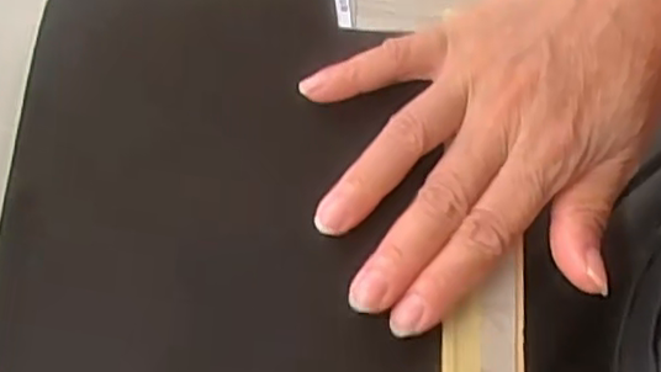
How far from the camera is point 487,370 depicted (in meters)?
0.30

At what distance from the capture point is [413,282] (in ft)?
0.99

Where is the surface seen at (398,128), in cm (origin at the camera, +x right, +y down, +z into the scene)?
(2.7, -2.2, 30.8)

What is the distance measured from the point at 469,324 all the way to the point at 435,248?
3.3 cm

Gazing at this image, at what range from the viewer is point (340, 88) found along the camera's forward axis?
32.8 centimetres

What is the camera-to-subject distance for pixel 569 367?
42.9 cm

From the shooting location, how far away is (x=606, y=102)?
0.995 ft

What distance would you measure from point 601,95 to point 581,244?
0.06 meters

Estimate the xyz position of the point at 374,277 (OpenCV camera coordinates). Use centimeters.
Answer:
(1.6, 3.4, 29.9)

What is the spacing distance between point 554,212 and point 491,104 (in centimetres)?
4.8

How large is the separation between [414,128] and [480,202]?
0.123 ft

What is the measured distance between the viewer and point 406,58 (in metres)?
0.32

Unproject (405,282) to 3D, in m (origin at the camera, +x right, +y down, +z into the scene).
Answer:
(0.028, 0.036, 0.298)

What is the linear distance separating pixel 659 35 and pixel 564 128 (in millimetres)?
53

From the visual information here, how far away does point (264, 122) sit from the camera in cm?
36.4

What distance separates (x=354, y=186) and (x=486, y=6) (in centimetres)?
9.6

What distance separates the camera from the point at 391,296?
29.8 centimetres

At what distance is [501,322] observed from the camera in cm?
30.8
